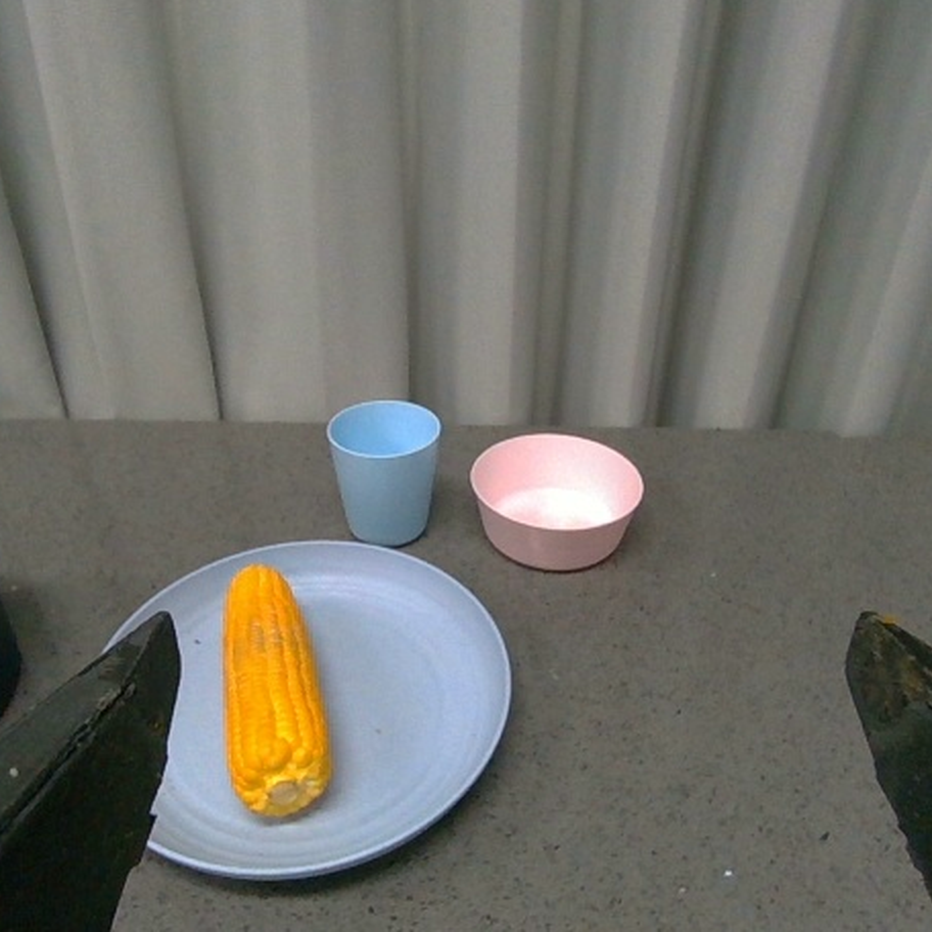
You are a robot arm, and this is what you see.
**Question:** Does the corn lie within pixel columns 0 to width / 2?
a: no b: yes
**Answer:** b

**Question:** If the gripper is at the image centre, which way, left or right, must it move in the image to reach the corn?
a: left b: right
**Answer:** a

